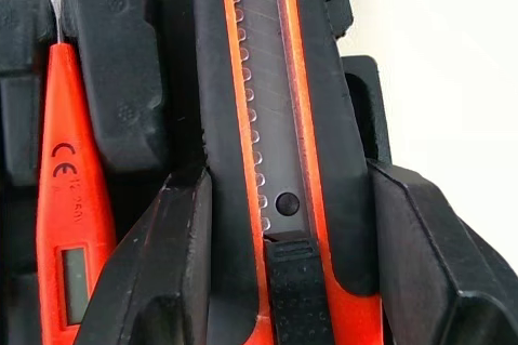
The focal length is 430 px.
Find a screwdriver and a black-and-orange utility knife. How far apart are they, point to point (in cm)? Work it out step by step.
Screwdriver: pixel (75, 231), depth ≈ 9.2 cm
Black-and-orange utility knife: pixel (295, 308), depth ≈ 8.7 cm
Gap across the image ≈ 5.0 cm
Depth gap = 9.2 − 8.7 = 0.5 cm
Distance = √(gap across the image² + depth gap²) = √(5.0² + 0.5²) = 5.0 cm
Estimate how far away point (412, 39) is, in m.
0.138
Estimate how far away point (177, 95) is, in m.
0.115
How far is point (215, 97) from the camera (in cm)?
10.0
